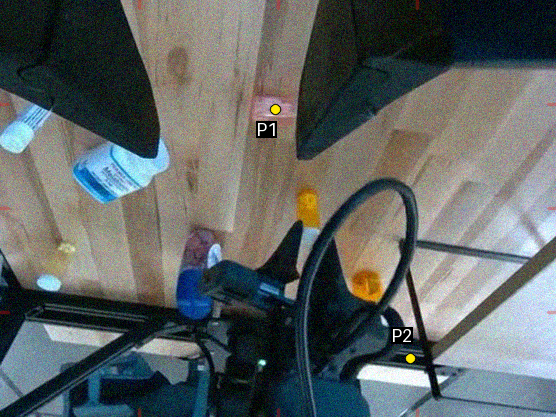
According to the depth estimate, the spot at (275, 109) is 13.3 inches from the camera.
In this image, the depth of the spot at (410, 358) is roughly 26.0 inches.
